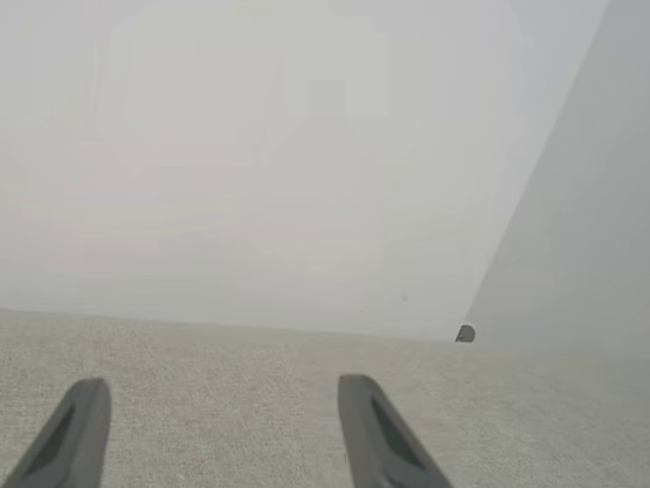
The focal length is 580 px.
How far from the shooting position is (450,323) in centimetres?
79.3

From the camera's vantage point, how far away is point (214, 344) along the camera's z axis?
0.388 m

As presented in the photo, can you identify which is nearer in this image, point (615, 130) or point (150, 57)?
point (150, 57)

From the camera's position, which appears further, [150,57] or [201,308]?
[201,308]

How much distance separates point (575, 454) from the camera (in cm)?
37.2

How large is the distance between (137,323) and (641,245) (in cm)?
73.9

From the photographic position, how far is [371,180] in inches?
26.15

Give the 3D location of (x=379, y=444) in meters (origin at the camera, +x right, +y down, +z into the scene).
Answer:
(0.008, 0.030, 0.086)

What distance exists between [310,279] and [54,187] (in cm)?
30.4

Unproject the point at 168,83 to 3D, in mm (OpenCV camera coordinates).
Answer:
(-148, -151, 543)

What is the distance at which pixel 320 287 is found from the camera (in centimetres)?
69.7

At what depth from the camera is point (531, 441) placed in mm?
372

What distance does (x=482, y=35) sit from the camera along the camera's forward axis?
64.0cm

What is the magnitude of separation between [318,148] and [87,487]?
0.562 metres

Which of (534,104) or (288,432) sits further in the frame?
(534,104)

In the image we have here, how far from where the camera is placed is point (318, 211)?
0.655m

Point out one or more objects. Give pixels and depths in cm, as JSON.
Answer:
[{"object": "pale wall", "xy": [70, 103], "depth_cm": 51.7}]

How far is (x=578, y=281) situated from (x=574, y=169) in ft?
0.549
